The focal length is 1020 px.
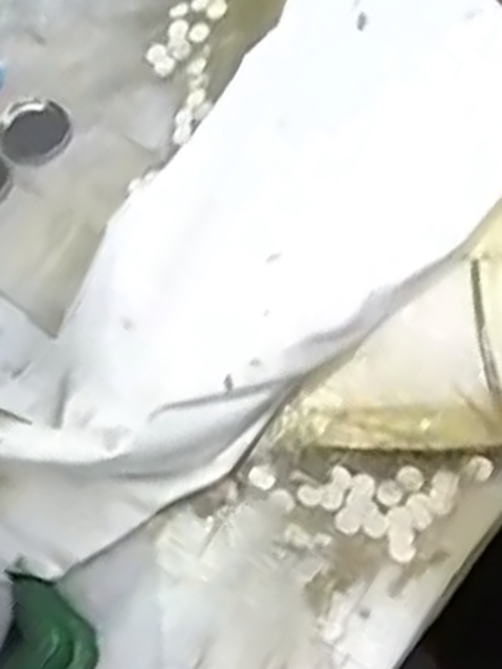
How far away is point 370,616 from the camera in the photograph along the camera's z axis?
1.158ft

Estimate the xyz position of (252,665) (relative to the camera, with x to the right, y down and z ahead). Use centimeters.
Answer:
(0.1, 11.7, 35.2)

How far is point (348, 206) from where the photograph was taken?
1.276ft

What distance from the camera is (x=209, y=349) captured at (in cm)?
37.8

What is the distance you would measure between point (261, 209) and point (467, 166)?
82 millimetres

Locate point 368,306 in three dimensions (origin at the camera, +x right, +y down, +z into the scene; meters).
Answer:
(0.043, -0.010, 0.368)

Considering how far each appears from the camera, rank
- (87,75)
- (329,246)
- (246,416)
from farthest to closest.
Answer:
(87,75), (329,246), (246,416)

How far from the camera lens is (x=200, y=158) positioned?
0.429 metres

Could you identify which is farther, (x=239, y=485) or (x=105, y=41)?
(x=105, y=41)

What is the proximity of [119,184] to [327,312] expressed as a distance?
0.404 feet

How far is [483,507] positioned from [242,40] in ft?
0.751

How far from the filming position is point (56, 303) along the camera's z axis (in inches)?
16.54

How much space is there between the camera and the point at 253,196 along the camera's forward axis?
409 mm

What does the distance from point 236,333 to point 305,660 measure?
0.398 ft

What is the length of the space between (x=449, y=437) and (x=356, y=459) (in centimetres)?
3.5

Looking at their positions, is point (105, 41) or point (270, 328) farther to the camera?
point (105, 41)

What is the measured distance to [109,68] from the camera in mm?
477

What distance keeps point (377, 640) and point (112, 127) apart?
251 mm

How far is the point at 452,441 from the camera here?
0.367 metres

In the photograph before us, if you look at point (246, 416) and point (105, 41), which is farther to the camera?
point (105, 41)

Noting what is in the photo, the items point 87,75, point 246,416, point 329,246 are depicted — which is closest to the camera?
point 246,416

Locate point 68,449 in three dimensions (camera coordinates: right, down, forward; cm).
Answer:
(-5.8, 3.7, 33.0)

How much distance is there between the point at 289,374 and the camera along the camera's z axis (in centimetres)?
35.2
